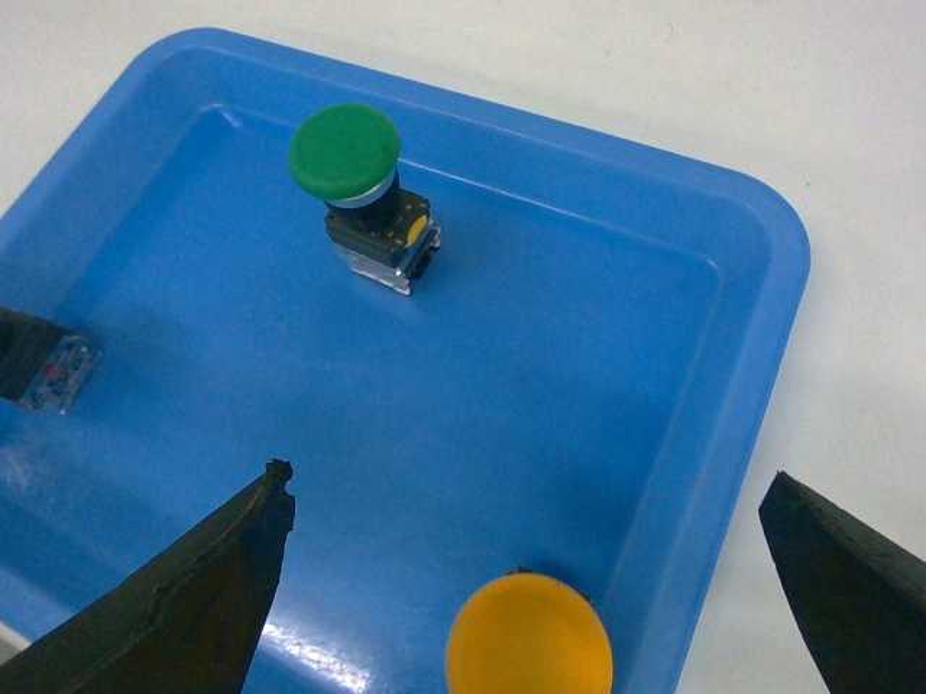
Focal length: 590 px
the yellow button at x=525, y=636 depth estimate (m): 0.139
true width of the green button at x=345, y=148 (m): 0.038
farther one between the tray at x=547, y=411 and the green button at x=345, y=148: tray
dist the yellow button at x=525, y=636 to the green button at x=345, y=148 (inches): 6.2
